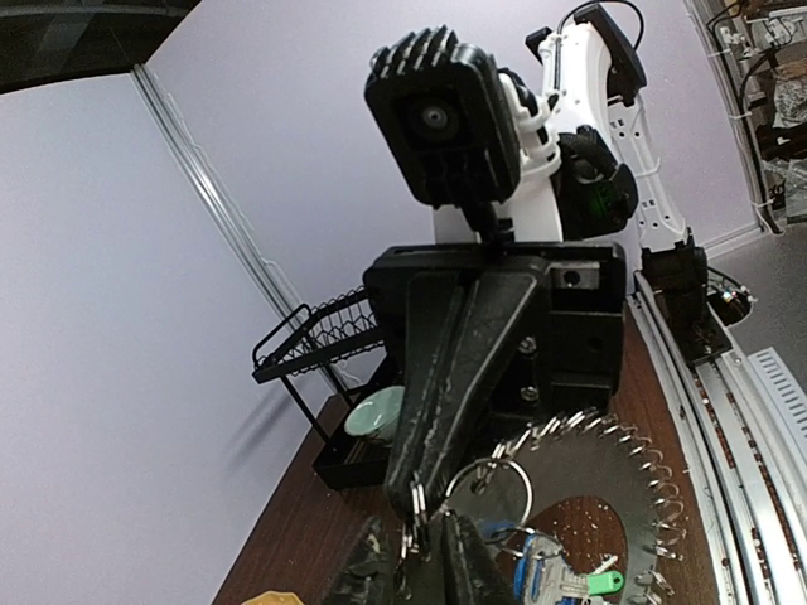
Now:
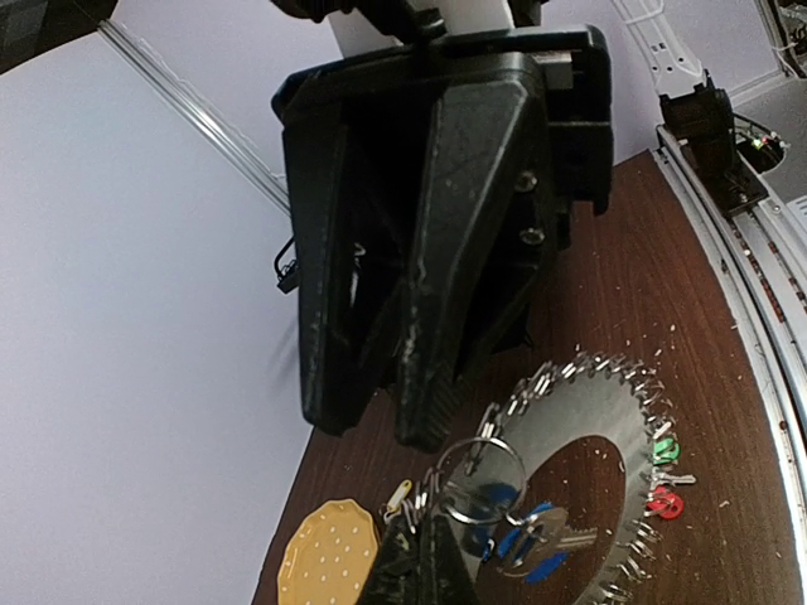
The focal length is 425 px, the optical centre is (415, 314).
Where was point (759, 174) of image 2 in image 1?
[726, 327]
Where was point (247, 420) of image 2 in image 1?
[197, 495]
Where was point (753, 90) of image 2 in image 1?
[729, 243]
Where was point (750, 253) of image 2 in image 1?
[709, 402]
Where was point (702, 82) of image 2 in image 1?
[684, 240]
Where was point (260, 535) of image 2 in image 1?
out of view
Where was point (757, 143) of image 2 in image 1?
[727, 296]
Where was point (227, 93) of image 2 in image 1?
[236, 169]
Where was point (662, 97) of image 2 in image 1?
[644, 250]
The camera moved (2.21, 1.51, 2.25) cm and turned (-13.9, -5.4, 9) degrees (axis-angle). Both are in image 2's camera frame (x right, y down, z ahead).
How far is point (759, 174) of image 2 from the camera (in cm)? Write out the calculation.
Match in image 1: (726, 327)
Lens distortion: too large to triangulate
Estimated depth ≈ 40.7 cm
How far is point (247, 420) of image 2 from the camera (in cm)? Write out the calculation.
Match in image 1: (197, 495)
Lens distortion: too large to triangulate
Estimated depth ≈ 68.4 cm
